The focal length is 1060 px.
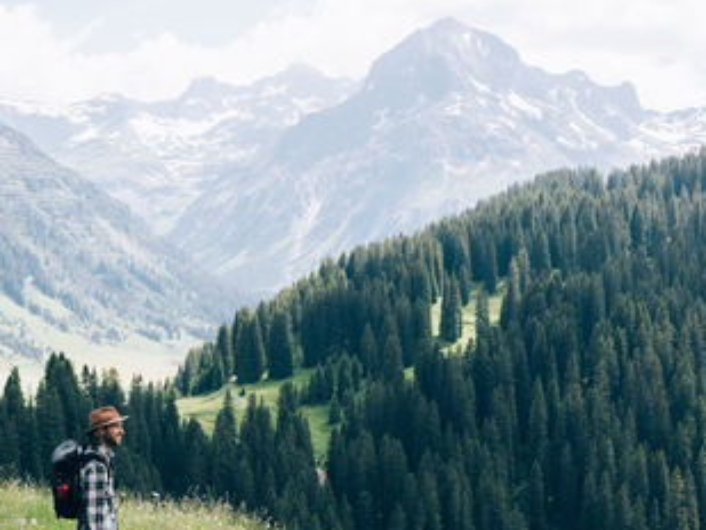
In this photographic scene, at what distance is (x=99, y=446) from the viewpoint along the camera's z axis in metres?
11.2

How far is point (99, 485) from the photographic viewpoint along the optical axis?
11.0 m

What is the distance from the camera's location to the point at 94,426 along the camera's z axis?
1104 centimetres

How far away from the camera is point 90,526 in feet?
35.9

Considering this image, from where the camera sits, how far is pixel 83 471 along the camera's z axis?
11003mm
